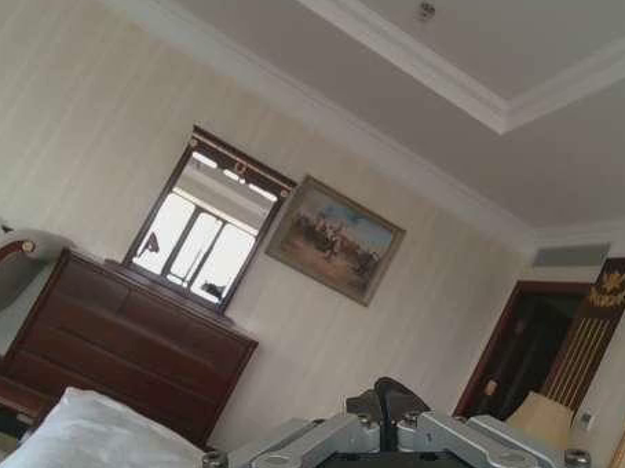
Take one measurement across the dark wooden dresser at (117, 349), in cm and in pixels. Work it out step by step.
Real size ≈ 112.5 cm
Endpoints: (35, 307), (223, 405)
Apparent size = √((223 - 35)² + (405 - 307)²) = 212 px
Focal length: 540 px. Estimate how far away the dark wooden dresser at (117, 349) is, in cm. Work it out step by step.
Distance = focal length × real size / apparent size = 540 × 112.5 / 212 = 286.6 cm
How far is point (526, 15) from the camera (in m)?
2.20
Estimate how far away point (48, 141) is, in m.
3.27
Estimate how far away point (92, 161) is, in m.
3.34
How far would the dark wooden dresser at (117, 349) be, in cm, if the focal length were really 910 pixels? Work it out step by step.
Distance = focal length × real size / apparent size = 910 × 112.5 / 212 = 482.9 cm
